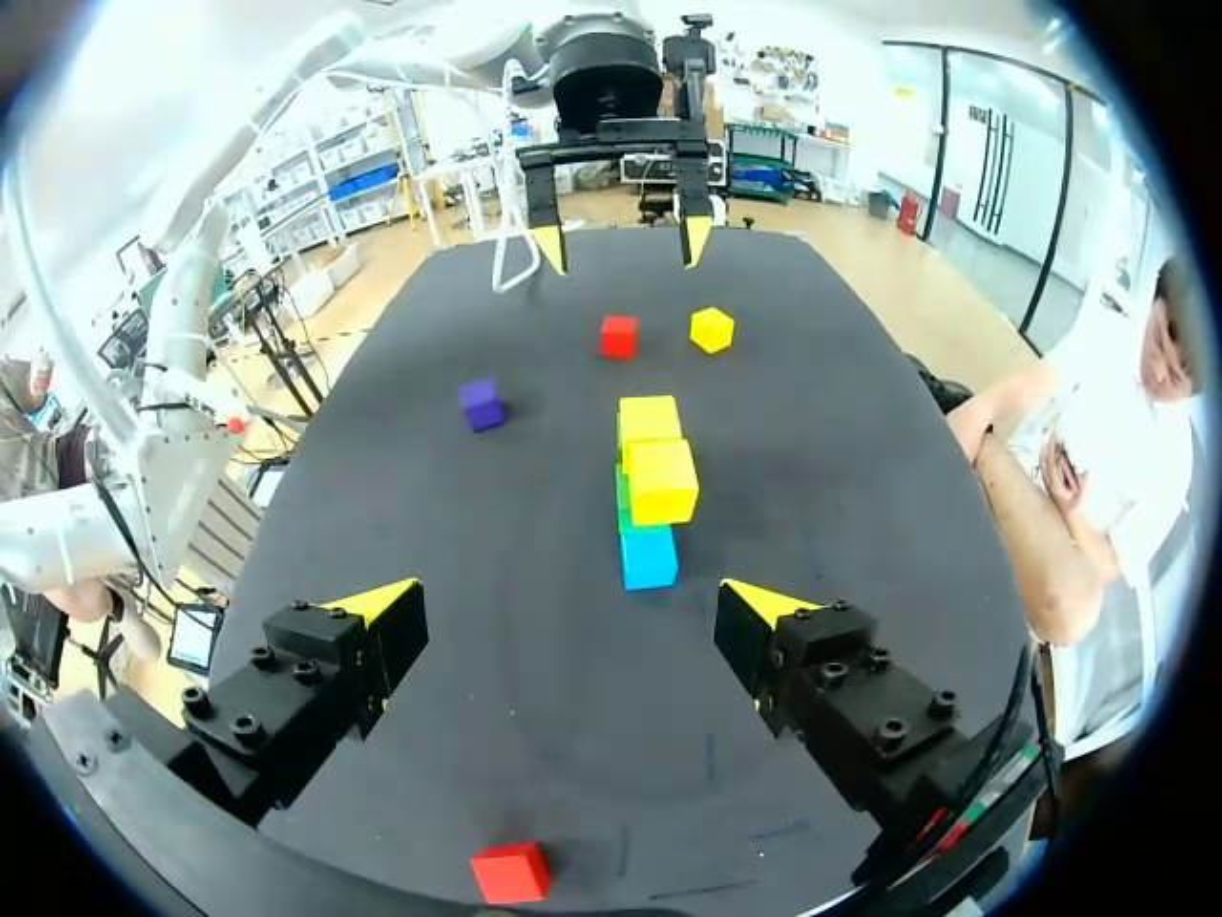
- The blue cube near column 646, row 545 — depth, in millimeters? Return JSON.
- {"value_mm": 222}
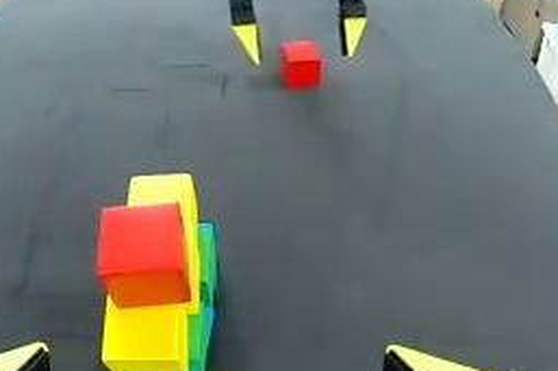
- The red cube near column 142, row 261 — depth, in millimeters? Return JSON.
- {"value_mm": 158}
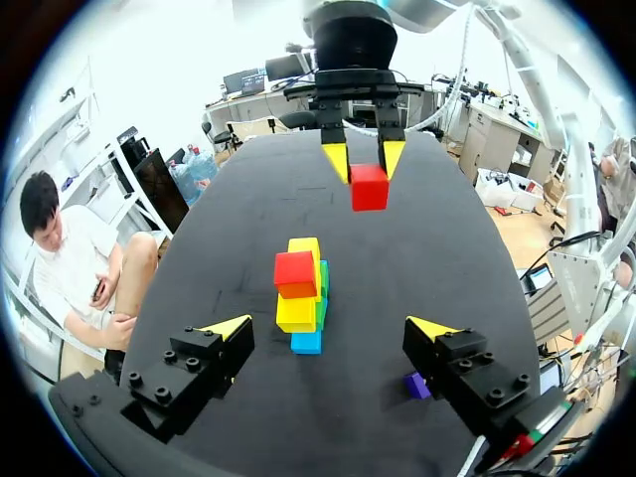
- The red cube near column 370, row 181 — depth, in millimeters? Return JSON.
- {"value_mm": 159}
